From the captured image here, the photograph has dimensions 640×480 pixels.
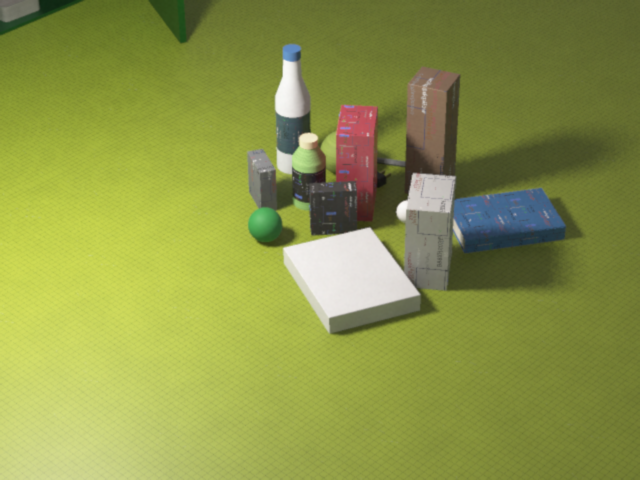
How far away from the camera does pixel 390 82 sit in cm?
286.6

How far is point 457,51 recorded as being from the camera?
2.967 m

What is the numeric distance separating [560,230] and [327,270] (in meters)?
0.399

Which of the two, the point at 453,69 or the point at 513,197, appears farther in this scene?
the point at 453,69

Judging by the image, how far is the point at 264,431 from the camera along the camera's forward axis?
2.065 m

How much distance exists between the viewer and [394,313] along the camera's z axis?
2.267 metres

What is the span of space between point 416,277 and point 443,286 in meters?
0.045

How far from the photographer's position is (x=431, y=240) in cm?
227.4

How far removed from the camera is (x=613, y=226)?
2.465 metres

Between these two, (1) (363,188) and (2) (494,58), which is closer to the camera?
(1) (363,188)

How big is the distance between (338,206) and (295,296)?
7.45 inches

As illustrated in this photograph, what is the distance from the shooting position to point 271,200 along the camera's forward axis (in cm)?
249.5

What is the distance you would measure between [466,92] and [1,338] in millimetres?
1056

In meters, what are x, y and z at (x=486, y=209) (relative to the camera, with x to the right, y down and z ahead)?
(0.276, -0.051, 2.462)

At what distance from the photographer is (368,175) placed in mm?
2428

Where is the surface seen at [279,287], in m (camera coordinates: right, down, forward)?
(-0.064, 0.075, 2.335)

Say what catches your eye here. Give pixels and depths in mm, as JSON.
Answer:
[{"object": "box", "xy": [333, 207], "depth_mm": 2420}]

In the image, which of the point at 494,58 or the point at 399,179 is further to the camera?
the point at 494,58
